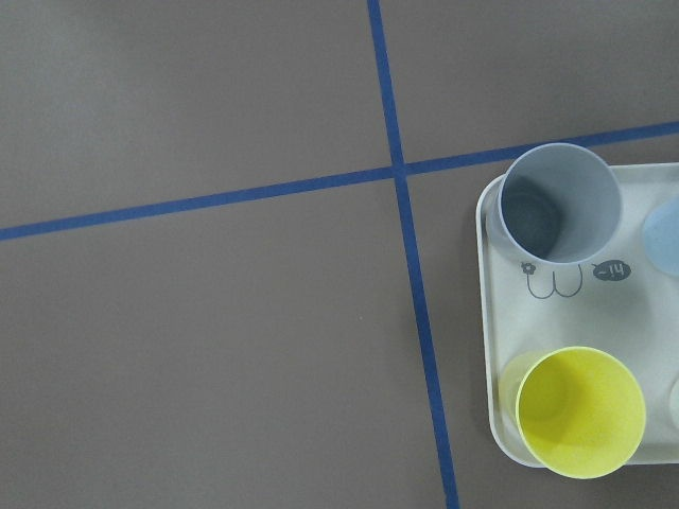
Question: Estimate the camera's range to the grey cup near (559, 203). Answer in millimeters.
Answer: I'd estimate 370 mm.

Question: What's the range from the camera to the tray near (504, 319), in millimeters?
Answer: That's 388 mm.

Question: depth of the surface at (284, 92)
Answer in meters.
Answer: It's roughly 0.425 m from the lens.

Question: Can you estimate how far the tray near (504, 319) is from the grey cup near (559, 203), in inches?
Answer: The distance is about 3.9 in.

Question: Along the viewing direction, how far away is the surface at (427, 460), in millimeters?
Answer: About 382 mm from the camera.

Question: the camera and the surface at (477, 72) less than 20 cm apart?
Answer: No

